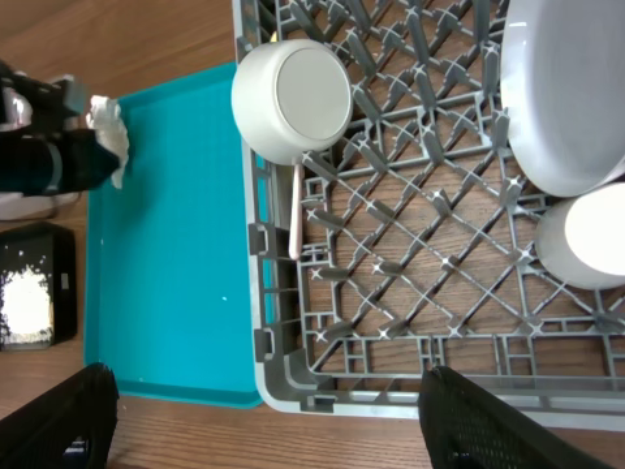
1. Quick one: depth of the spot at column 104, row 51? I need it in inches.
24.9 inches
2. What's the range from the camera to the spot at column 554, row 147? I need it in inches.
13.3 inches
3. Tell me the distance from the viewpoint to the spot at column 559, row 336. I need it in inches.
14.6 inches
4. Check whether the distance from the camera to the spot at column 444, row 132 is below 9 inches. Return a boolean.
false
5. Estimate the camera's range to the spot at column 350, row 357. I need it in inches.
16.8 inches
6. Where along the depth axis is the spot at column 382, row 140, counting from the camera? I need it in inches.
17.3 inches
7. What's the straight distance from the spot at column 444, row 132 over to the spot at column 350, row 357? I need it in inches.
9.4 inches
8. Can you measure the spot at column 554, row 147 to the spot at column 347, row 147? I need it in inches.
7.1 inches
